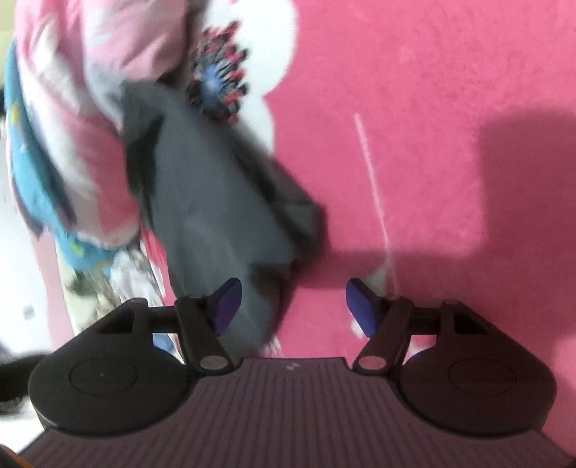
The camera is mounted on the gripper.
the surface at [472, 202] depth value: 0.103 m
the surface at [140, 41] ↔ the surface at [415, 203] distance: 0.301 m
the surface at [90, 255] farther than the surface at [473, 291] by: 0.528 m
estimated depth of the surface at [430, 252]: 0.123 m
